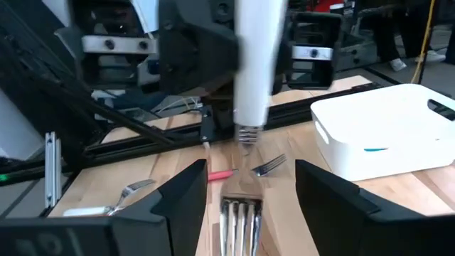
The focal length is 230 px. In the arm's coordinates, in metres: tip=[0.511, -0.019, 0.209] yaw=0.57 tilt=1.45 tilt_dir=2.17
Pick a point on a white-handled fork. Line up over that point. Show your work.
White-handled fork: at (250, 78)
Going straight down, the gripper lands at: (253, 167)
Error right in the image ≈ 0.005 m
Error up in the image ≈ 0.005 m
Image right, in the arm's axes = (cos(yaw), sin(yaw)) = (cos(0.57), sin(0.57)) = (0.842, 0.540)
Image up, in the arm's axes = (-sin(yaw), cos(yaw)) = (-0.540, 0.842)
Move = error right × image right + error up × image up = 0.005 × (0.842, 0.540) + 0.005 × (-0.540, 0.842) = (0.002, 0.007) m
New position = tip + move = (0.511, -0.019) + (0.002, 0.007) = (0.513, -0.012) m
Distance to move = √(0.002² + 0.007²) = 0.007 m
Lined up already (within 0.02 m)? 0.007 < 0.02, so yes
